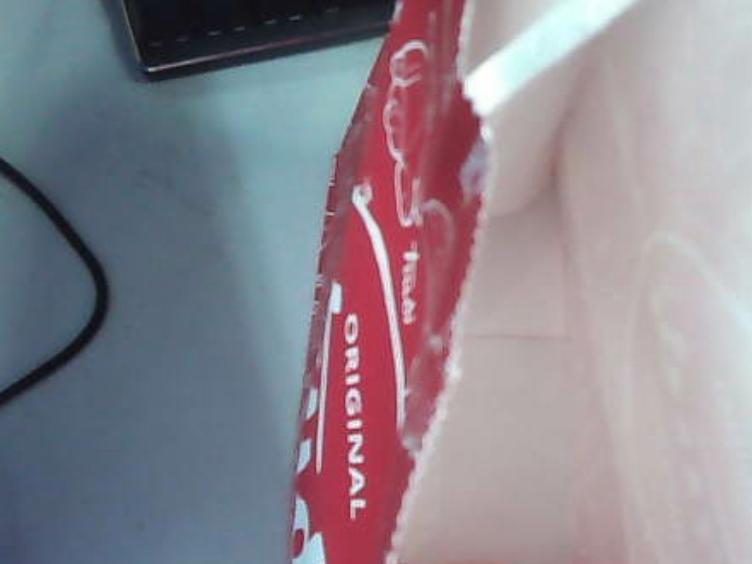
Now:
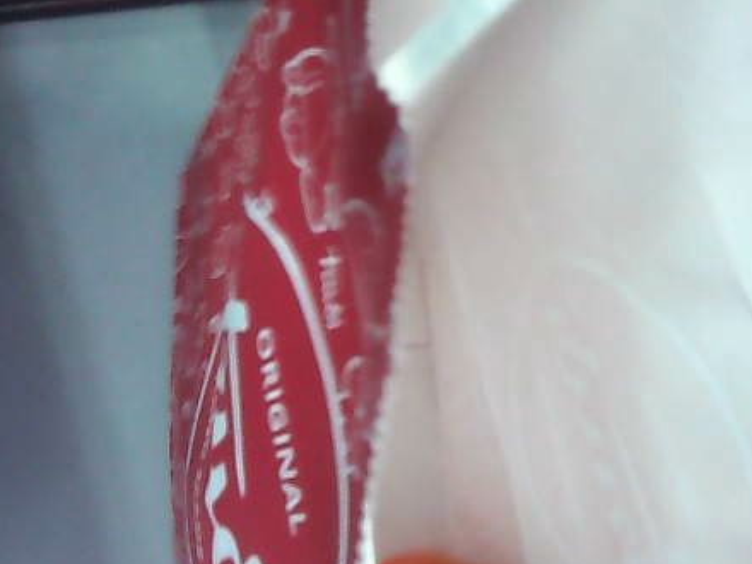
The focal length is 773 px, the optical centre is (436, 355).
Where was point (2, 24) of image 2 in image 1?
[211, 72]
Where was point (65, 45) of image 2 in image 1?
[266, 87]
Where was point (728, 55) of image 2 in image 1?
out of view
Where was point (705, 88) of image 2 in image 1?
out of view
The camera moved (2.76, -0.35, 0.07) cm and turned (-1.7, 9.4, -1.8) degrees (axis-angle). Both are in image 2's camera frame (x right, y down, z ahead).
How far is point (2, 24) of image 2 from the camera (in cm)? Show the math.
In image 1: (211, 72)
Lens distortion: small
Corrected for the turn = (211, 72) rotated by (1.7, -9.4, 1.8) degrees = (72, 17)
Disparity in x = 72 - 2 = 70 px
Pixels from centre = 72 - 436 = -364 px
Depth = (focal length * move right - pixels from centre * move ahead) / disparity = (773 * 2.76 - (-364) * 0.07) / 70 = (2133.48 - (-25.48)) / 70 = 2158.96 / 70 = 30.8 cm
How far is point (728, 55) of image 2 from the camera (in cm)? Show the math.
In image 1: out of view, so can't triangulate
Depth by eye ≈ 20.1 cm
